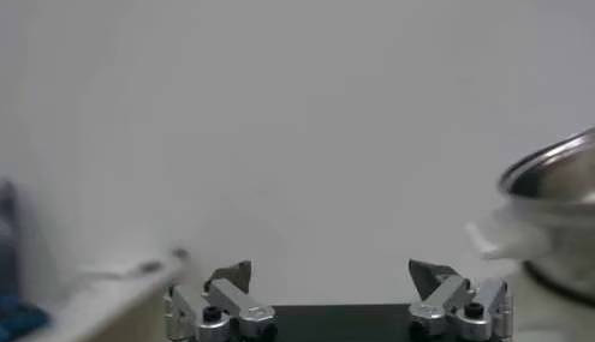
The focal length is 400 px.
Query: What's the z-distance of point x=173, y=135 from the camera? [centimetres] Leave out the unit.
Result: 71.1
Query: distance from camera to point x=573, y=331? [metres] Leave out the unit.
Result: 0.276
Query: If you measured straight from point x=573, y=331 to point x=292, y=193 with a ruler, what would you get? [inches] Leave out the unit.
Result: 18.2
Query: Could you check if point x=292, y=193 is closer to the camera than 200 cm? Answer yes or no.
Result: Yes.
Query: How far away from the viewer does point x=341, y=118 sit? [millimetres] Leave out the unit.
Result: 647
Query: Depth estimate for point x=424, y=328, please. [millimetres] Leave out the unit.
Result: 152
